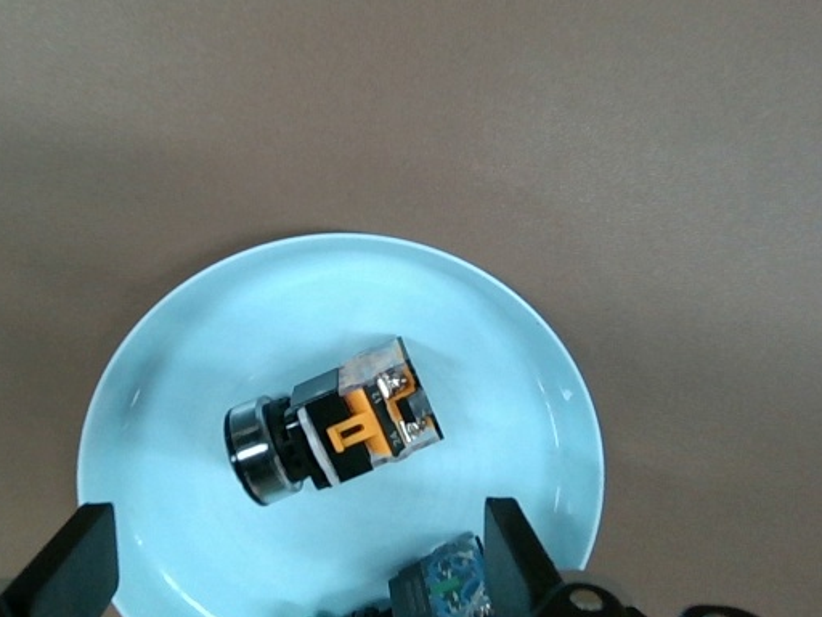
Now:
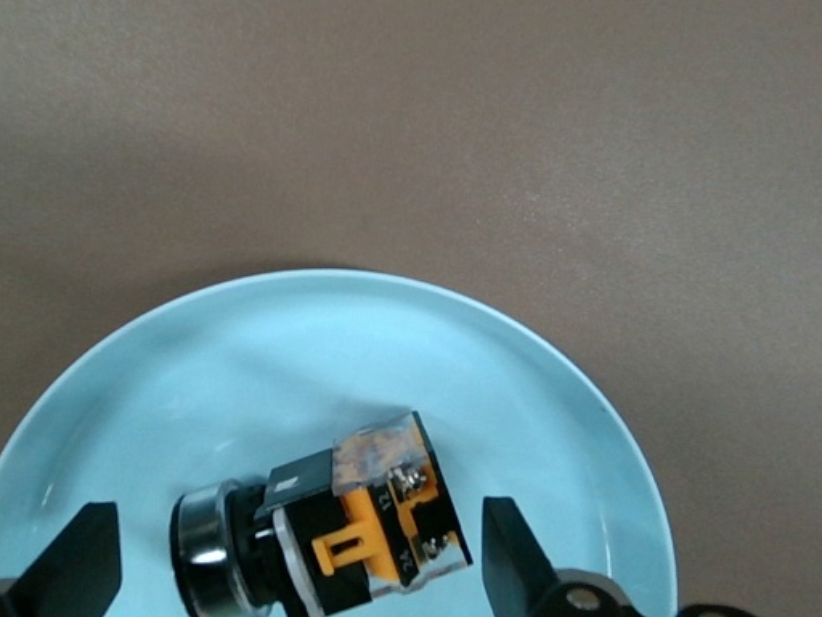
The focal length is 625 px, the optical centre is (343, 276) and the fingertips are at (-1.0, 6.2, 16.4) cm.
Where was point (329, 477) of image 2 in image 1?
[336, 384]
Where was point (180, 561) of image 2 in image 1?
[235, 453]
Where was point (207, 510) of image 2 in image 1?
[250, 417]
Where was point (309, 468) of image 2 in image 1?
[321, 381]
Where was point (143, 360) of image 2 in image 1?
[189, 316]
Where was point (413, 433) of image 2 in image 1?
[396, 350]
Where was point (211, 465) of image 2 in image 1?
[249, 388]
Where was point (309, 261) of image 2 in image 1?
[308, 228]
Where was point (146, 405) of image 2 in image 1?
[195, 349]
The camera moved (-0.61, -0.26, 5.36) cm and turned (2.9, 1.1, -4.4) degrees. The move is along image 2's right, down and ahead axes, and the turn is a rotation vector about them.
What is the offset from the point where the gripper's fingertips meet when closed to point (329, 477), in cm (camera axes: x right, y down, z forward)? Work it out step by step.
Match in image 1: (336, 384)
Lens distortion: small
Corrected for the turn = (336, 384) rotated by (-2.9, -1.1, 4.4) degrees = (314, 416)
Parallax in y = 416 - 477 = -61 px
Pixels from centre = 416 - 276 = 140 px
Depth = (focal length · move down - pixels from centre · move ahead) / parallax = (625 · (-0.26) - 140 · 5.36) / (-61) = (-162.5 - 750.4) / (-61) = -912.9 / (-61) = 15.0 cm
Right of the camera = (x - centre x) · depth / focal length = (329 - 343) · 15.0 / 625 = -0.3 cm
Down from the camera = (y - centre y) · depth / focal length = (477 - 276) · 15.0 / 625 = 4.8 cm
Offset = (right, down, depth) - fingertips = (-0.3, 4.8, 15.0) - (-1.0, 6.2, 16.4) = (0.7, -1.4, -1.4) cm
Would the fingertips close on that exact spot? maybe
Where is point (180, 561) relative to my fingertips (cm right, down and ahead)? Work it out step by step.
Match in image 1: (235, 453)
Lens distortion: small
Corrected for the turn = (235, 453) rotated by (-2.9, -1.1, 4.4) degrees = (206, 479)
Parallax in y = 479 - 561 = -82 px
Pixels from centre = 479 - 276 = 203 px
Depth = (focal length · move down - pixels from centre · move ahead) / parallax = (625 · (-0.26) - 203 · 5.36) / (-82) = (-162.5 - 1088.08) / (-82) = -1250.58 / (-82) = 15.3 cm
Right of the camera = (x - centre x) · depth / focal length = (180 - 343) · 15.3 / 625 = -4.0 cm
Down from the camera = (y - centre y) · depth / focal length = (561 - 276) · 15.3 / 625 = 7.0 cm
Offset = (right, down, depth) - fingertips = (-4.0, 7.0, 15.3) - (-1.0, 6.2, 16.4) = (-3.0, 0.8, -1.1) cm
Would the fingertips close on that exact spot? maybe
